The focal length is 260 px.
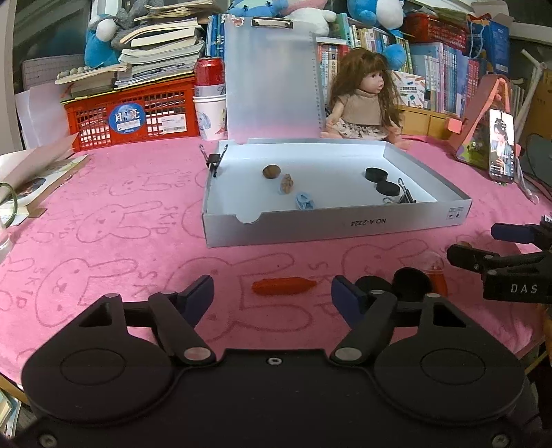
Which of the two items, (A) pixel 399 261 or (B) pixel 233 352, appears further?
(A) pixel 399 261

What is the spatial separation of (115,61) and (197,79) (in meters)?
0.283

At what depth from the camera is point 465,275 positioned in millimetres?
190

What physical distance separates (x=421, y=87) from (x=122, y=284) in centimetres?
80.6

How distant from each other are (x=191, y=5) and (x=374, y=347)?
66.2 cm

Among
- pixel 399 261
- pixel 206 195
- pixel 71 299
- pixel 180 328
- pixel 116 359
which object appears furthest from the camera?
pixel 206 195

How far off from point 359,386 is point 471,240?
288 mm

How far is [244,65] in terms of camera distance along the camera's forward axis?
503 millimetres

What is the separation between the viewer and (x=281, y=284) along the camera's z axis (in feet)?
0.596

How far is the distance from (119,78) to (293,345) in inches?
25.56

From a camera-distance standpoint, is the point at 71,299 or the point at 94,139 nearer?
the point at 71,299

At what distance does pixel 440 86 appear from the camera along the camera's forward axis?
0.591 metres

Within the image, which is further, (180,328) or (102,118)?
(102,118)

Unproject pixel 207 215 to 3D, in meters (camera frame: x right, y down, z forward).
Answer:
(-0.054, -0.002, 0.205)

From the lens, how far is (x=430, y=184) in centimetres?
32.5

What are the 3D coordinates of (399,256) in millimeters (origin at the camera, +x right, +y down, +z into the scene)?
(116, 36, 218)

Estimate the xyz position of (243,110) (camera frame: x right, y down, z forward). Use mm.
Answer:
(-67, -229, 520)

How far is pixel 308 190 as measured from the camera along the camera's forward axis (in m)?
0.319

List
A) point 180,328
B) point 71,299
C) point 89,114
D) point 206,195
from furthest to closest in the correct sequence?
point 89,114 > point 206,195 > point 71,299 > point 180,328

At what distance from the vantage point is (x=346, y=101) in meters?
0.542

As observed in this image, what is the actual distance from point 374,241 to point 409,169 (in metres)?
0.209

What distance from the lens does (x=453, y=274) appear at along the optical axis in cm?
19.4

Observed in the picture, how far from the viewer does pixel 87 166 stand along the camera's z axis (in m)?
0.419
